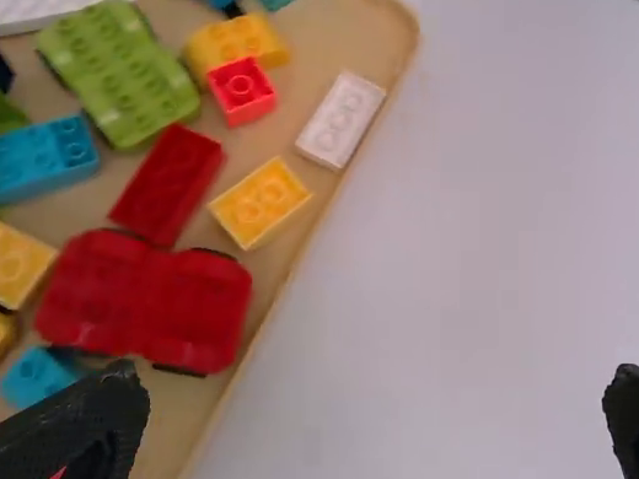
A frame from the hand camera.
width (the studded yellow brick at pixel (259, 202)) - 0.033m
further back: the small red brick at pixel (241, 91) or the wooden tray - the wooden tray
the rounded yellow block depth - 0.297m
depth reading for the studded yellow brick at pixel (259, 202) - 0.262m
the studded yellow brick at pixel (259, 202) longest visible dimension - 0.048m
